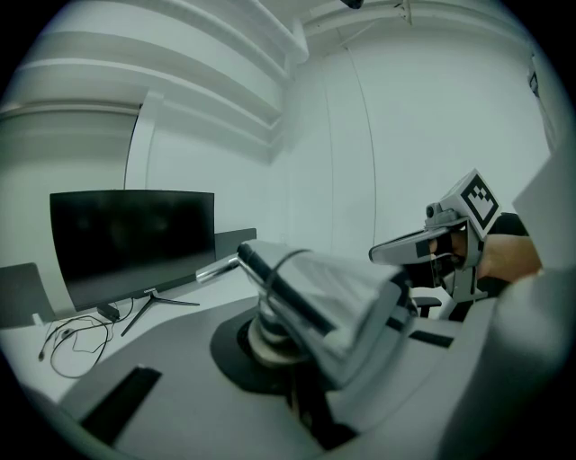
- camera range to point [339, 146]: 85.9 centimeters
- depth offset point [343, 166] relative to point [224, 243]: 12.1 centimeters
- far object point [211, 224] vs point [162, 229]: point [211, 224]
